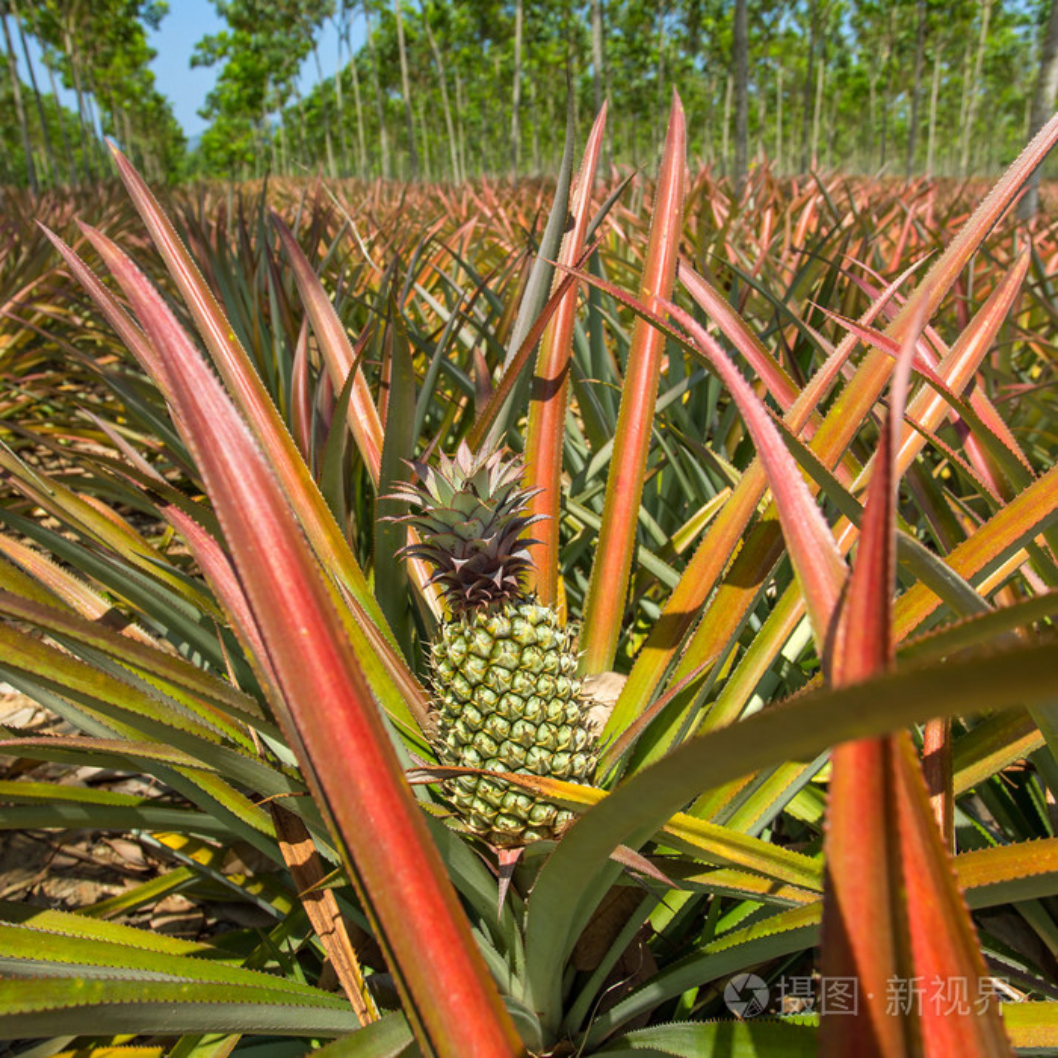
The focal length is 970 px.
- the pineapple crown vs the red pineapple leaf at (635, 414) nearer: the pineapple crown
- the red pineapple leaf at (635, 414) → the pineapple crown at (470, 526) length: 18.7 cm
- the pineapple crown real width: 10.5 cm
